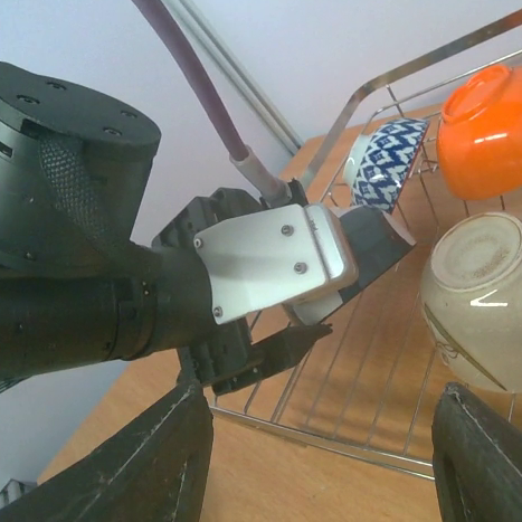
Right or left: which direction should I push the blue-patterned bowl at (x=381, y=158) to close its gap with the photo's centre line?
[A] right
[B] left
B
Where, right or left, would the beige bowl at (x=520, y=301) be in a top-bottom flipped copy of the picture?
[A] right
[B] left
A
